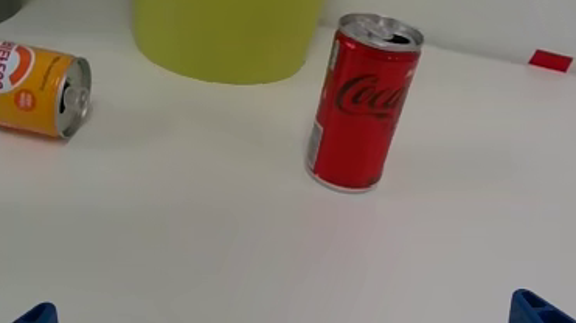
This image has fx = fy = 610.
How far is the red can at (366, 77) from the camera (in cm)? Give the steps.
Actual span ≈ 11.1 cm
Edges: (331, 185), (387, 17)
Span in pixels = √((387 − 331)² + (185 − 17)²) = 177 px
Distance = focal length × actual span ÷ span in pixels = 610 × 11.1 ÷ 177 = 38.3 cm
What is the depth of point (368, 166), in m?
0.386
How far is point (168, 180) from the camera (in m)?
0.372
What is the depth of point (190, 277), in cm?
30.8
